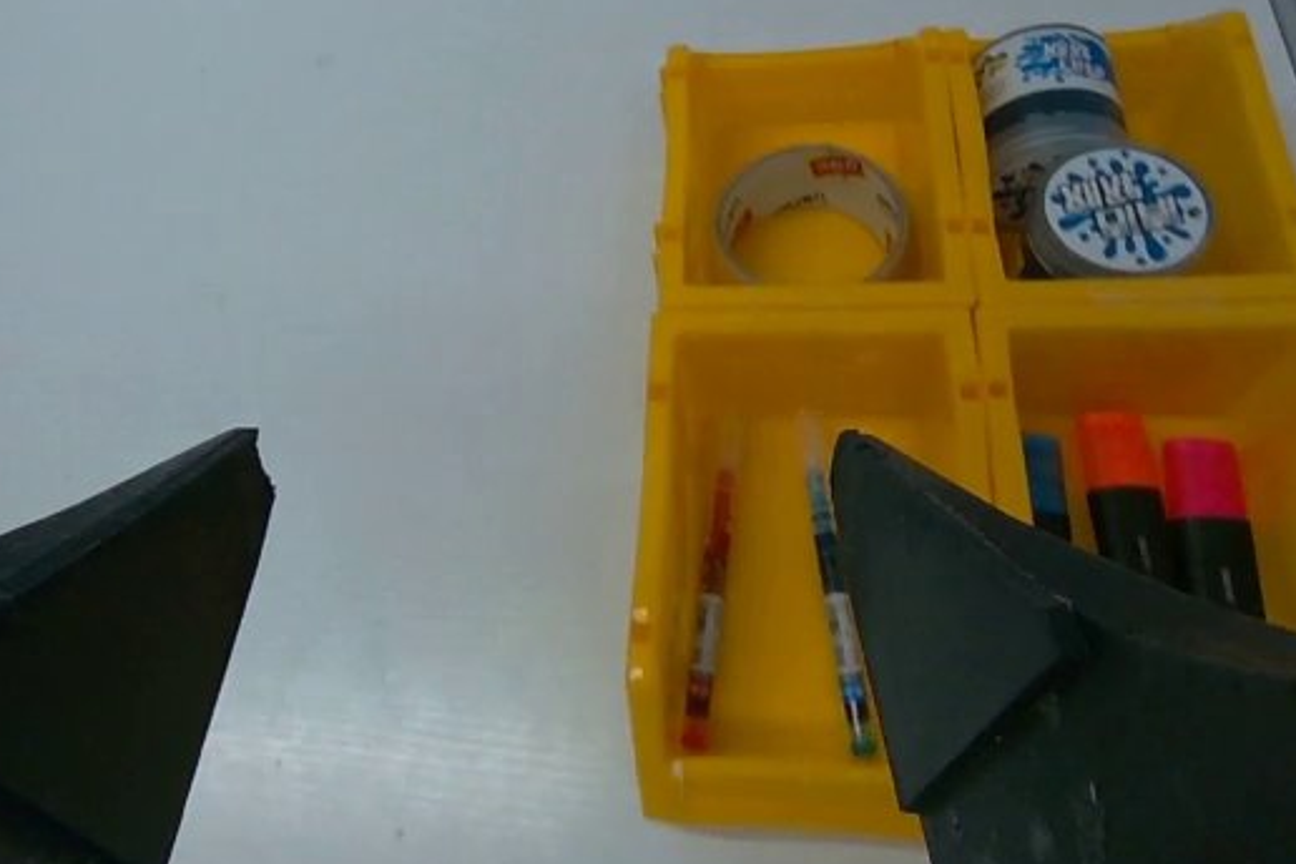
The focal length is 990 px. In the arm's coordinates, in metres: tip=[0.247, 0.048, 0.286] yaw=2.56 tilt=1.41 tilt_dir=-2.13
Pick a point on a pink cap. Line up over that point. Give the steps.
Pink cap: at (1201, 465)
Where the gripper would land: (702, 724)
Gap right in the picture ≈ 0.198 m
Gap up in the picture ≈ 0.087 m
Picture right, in the arm's axes = (cos(yaw), sin(yaw)) = (cos(2.56), sin(2.56)) = (-0.836, 0.549)
Picture up, in the arm's axes = (-sin(yaw), cos(yaw)) = (-0.549, -0.836)
Move = gap right * picture right + gap up * picture up = 0.198 * (-0.836, 0.549) + 0.087 * (-0.549, -0.836) = (-0.213, 0.036) m
New position = tip + move = (0.247, 0.048) + (-0.213, 0.036) = (0.034, 0.084) m
Distance to move = sqrt((-0.213)^2 + 0.036^2) = 0.216 m
Lined up already (within 0.02 m)? 0.216 >= 0.02, so no
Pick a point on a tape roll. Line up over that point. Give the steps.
Tape roll: at (804, 177)
Where the gripper would land: (702, 724)
Gap right in the picture ≈ 0.063 m
Gap up in the picture ≈ 0.237 m
Picture right, in the arm's axes = (cos(yaw), sin(yaw)) = (cos(2.56), sin(2.56)) = (-0.836, 0.549)
Picture up, in the arm's axes = (-sin(yaw), cos(yaw)) = (-0.549, -0.836)
Move = gap right * picture right + gap up * picture up = 0.063 * (-0.836, 0.549) + 0.237 * (-0.549, -0.836) = (-0.183, -0.164) m
New position = tip + move = (0.247, 0.048) + (-0.183, -0.164) = (0.064, -0.116) m
Distance to move = sqrt((-0.183)^2 + (-0.164)^2) = 0.246 m
Lined up already (within 0.02 m)? 0.246 >= 0.02, so no
